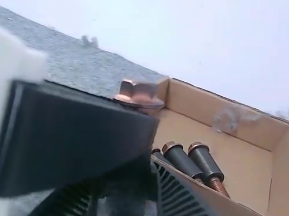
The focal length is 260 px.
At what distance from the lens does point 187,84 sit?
12.43 inches

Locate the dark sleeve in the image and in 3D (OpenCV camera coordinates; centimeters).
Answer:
(127, 186), at (-0.8, 3.6, 11.7)

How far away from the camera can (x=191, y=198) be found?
9.7 cm

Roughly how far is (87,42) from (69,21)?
55mm

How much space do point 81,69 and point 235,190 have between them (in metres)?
0.268

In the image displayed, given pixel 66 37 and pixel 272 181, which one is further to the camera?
pixel 66 37

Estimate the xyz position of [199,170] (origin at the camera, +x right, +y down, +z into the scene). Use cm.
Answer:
(4.5, 5.1, 21.4)

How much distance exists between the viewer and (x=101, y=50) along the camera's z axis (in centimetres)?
49.4

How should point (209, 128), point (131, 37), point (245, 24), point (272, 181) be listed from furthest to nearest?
1. point (131, 37)
2. point (245, 24)
3. point (209, 128)
4. point (272, 181)

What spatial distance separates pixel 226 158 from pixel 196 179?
0.069 m

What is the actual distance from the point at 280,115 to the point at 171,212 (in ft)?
1.164

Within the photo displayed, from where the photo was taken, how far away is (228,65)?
403 millimetres

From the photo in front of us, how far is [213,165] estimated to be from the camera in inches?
8.59

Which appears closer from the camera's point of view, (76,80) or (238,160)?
(238,160)

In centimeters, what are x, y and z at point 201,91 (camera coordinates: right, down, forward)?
(6.8, -2.0, 30.8)

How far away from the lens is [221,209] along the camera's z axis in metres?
0.165

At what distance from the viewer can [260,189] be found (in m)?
0.233

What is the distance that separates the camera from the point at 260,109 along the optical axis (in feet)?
1.312
